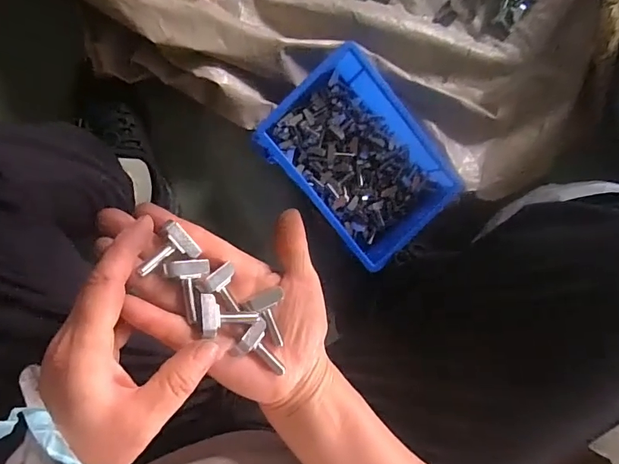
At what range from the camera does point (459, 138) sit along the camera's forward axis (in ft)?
2.356

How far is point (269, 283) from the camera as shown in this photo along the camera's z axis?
0.926ft

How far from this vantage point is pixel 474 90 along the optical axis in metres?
0.684

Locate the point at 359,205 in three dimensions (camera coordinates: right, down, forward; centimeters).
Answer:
(6.9, -3.5, 64.3)

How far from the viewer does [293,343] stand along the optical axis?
0.278 m

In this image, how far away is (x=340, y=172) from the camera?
0.633 metres

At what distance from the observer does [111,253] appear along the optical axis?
0.728 ft

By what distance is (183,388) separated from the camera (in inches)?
8.69

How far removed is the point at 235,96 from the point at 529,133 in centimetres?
41.9

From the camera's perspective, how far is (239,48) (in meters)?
0.568

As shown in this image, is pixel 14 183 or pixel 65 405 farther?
pixel 14 183

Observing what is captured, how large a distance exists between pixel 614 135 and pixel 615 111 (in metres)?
0.037

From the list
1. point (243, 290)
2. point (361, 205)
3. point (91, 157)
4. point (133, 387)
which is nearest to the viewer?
point (133, 387)

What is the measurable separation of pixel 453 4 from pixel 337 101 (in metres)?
0.227

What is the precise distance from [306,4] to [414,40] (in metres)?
0.159

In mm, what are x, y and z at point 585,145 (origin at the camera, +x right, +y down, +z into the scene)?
(435, -135, 753)

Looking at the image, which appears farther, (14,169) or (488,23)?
(488,23)

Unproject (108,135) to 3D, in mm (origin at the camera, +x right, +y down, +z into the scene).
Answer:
(-246, -117, 537)

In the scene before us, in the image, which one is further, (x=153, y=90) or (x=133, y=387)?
(x=153, y=90)

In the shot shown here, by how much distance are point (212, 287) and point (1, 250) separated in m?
0.165

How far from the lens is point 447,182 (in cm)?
63.3

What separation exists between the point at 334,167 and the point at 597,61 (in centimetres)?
39.3

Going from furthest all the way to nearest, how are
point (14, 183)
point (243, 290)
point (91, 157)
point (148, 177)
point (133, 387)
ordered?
1. point (148, 177)
2. point (91, 157)
3. point (14, 183)
4. point (243, 290)
5. point (133, 387)
